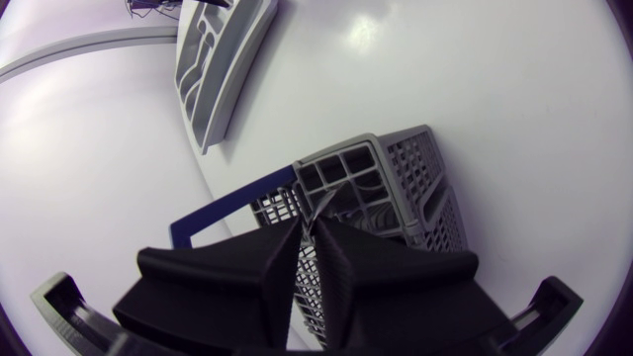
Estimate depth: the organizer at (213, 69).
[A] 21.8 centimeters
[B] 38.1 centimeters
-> B
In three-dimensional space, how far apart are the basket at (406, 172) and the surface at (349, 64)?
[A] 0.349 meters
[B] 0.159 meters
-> B
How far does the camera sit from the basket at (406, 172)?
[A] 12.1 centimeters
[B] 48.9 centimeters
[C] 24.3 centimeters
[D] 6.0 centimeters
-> A
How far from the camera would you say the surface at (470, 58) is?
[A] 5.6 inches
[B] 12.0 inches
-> A
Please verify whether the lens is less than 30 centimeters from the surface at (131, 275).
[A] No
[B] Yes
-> A
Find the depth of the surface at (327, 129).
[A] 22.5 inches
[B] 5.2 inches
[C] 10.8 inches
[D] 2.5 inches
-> C
